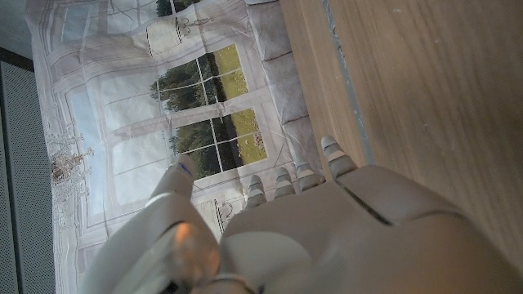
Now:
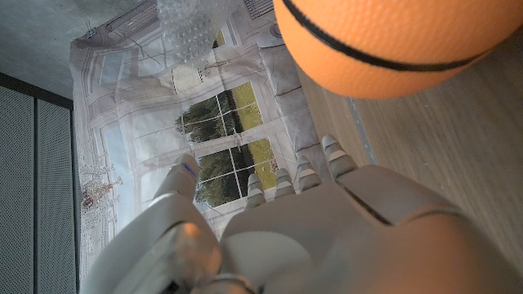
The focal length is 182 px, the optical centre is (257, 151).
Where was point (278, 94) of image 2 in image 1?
[266, 59]
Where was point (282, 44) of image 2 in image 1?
[272, 1]
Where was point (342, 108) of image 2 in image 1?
[332, 69]
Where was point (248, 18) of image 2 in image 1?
out of view
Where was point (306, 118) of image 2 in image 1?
[295, 88]
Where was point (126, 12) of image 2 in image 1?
out of view
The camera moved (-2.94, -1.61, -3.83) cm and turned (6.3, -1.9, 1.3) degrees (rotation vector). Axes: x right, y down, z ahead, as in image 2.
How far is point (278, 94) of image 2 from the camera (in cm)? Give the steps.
Match in image 1: (266, 59)
Lens distortion: small, but non-square pixels can throw off triangulation
Depth ≈ 58.3 cm
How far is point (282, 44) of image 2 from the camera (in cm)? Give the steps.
Match in image 1: (272, 1)
Lens distortion: small, but non-square pixels can throw off triangulation
Depth ≈ 62.4 cm
